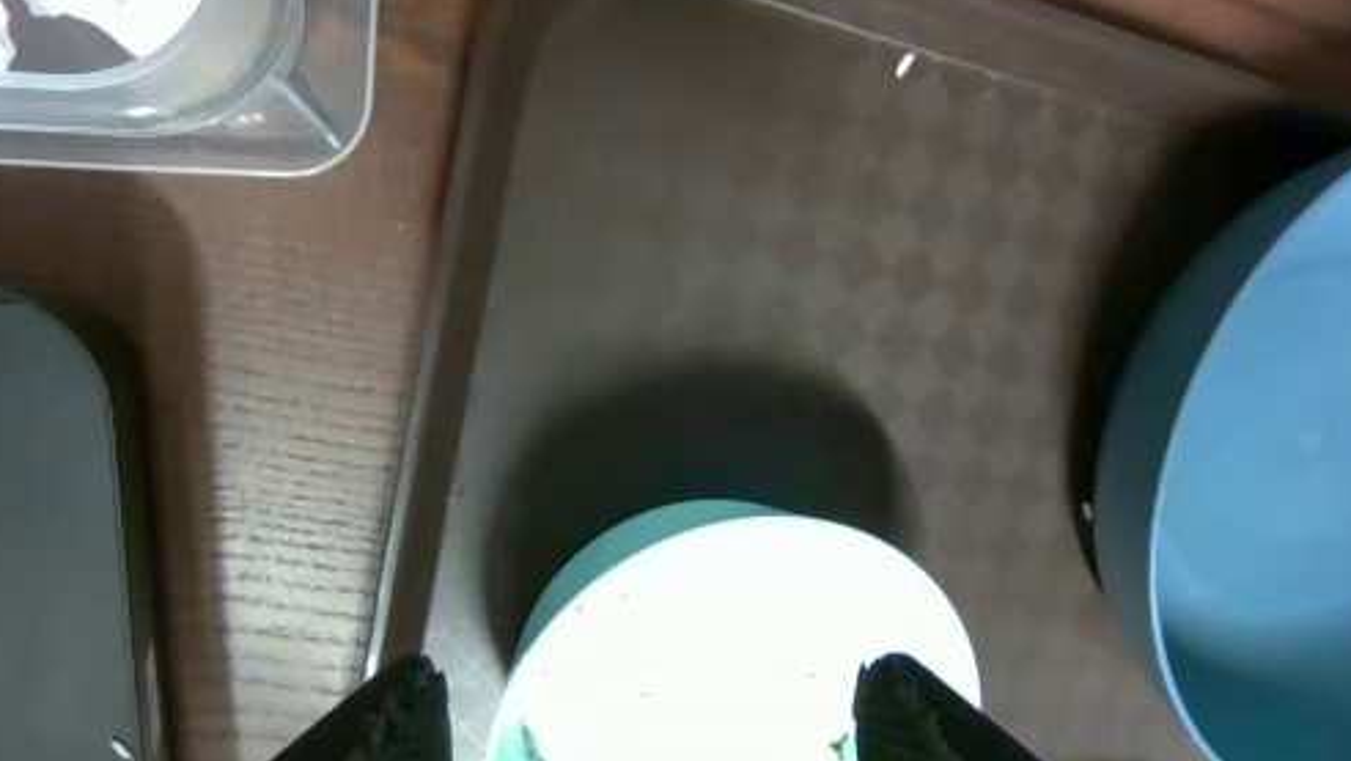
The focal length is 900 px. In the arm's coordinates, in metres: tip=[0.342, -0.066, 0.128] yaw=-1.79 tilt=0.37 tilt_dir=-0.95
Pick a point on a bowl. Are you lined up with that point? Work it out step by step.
Bowl: pixel (1308, 462)
Spot straight below the gripper: (507, 422)
Offset right in the picture ≈ 0.257 m
Offset up in the picture ≈ -0.024 m
Picture right, in the arm's axes = (cos(yaw), sin(yaw)) = (cos(-1.79), sin(-1.79)) = (-0.217, -0.976)
Picture up, in the arm's axes = (-sin(yaw), cos(yaw)) = (0.976, -0.217)
Move = offset right × picture right + offset up × picture up = 0.257 × (-0.217, -0.976) + (-0.024) × (0.976, -0.217) = (-0.079, -0.246) m
New position = tip + move = (0.342, -0.066) + (-0.079, -0.246) = (0.263, -0.312) m
Length of the move = √((-0.079)² + (-0.246)²) = 0.258 m
Lined up (within 0.02 m)? 0.258 ≥ 0.02, so no
